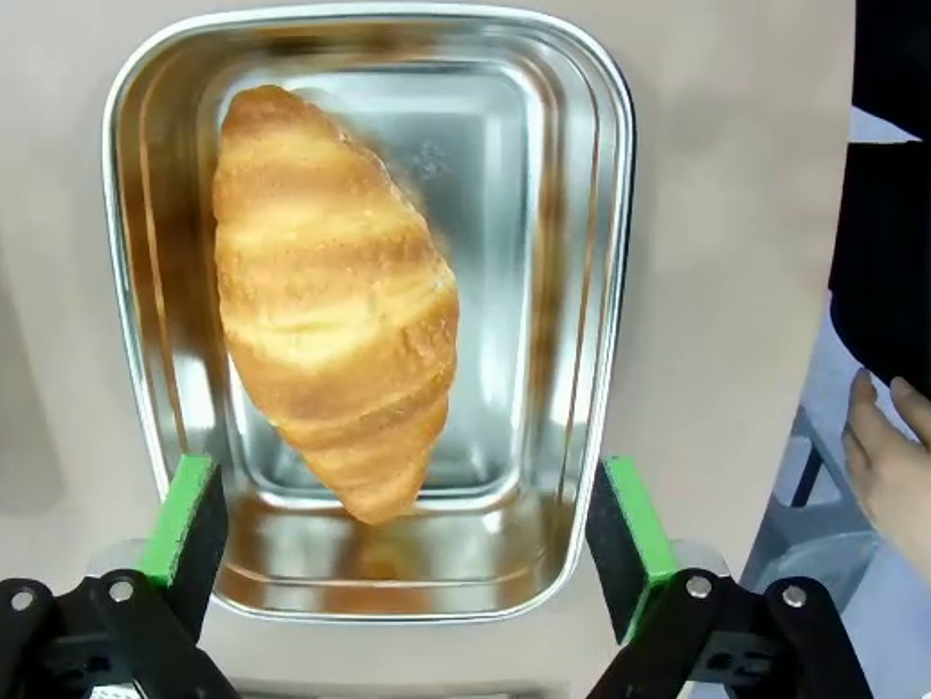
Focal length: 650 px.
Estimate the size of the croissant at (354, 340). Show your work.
Physical span ~ 12.9 cm
Edges: (230, 103), (426, 477)
Apparent span = sqrt((426 - 230)**2 + (477 - 103)**2) = 422 px
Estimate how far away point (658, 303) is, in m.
0.22
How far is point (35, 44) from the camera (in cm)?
18.7
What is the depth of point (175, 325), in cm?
18.2
